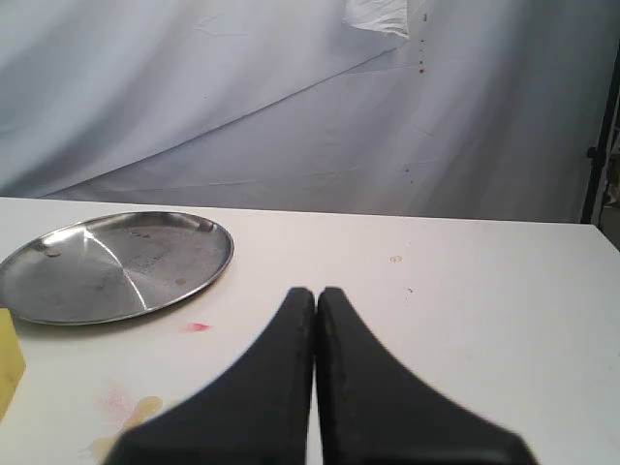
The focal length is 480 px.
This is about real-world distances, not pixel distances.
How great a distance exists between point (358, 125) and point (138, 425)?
0.959 metres

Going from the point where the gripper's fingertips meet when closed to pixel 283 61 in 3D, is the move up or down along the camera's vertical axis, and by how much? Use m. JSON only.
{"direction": "up", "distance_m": 0.398}

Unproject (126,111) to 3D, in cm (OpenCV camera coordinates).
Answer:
(-45.9, -25.5, 120.9)

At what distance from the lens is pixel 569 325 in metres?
0.476

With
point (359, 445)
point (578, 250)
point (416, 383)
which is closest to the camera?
point (359, 445)

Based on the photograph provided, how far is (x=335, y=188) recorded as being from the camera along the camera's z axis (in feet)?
4.157

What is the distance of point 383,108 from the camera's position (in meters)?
1.187

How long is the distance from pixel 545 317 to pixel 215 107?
3.053 feet

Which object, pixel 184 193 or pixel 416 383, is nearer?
pixel 416 383

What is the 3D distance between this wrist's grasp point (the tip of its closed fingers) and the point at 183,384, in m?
0.321

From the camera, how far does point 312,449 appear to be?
1.129 feet

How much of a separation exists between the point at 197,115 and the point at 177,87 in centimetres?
8.0

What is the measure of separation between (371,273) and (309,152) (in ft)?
2.334

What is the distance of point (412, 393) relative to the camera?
0.070 meters

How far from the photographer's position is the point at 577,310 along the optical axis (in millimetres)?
500

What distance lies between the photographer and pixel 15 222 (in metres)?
0.698

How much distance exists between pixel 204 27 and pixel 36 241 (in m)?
0.712

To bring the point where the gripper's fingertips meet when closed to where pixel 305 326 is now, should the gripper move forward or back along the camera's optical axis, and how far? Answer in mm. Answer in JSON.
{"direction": "back", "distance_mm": 26}

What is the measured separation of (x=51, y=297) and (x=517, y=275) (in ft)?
1.705

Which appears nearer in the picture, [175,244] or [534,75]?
[175,244]

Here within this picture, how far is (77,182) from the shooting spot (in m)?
1.291

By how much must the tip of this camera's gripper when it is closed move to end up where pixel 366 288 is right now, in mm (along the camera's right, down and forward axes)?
(63, 51, 417)

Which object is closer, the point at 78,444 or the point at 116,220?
the point at 78,444

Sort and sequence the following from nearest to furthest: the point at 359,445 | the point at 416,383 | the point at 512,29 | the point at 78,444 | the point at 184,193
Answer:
the point at 359,445, the point at 416,383, the point at 78,444, the point at 512,29, the point at 184,193

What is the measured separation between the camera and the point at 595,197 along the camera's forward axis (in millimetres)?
1191

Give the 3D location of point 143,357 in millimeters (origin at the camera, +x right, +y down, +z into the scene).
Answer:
(-149, 130, 433)

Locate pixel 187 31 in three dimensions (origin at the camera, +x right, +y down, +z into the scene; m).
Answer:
(-0.286, -0.427, 1.130)
